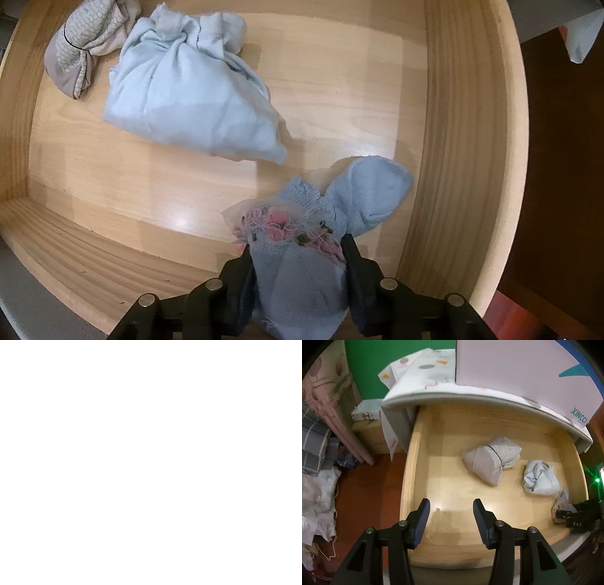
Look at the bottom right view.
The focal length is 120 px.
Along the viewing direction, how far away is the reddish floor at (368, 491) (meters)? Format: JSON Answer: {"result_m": 0.525}
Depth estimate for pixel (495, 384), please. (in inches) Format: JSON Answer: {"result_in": 4.4}
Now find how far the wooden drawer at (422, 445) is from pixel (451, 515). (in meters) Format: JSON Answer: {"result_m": 0.131}
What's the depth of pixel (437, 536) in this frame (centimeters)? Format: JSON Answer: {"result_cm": 18.0}
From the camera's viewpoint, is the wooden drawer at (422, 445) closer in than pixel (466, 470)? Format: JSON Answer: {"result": true}
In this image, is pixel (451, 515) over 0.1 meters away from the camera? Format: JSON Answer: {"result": true}
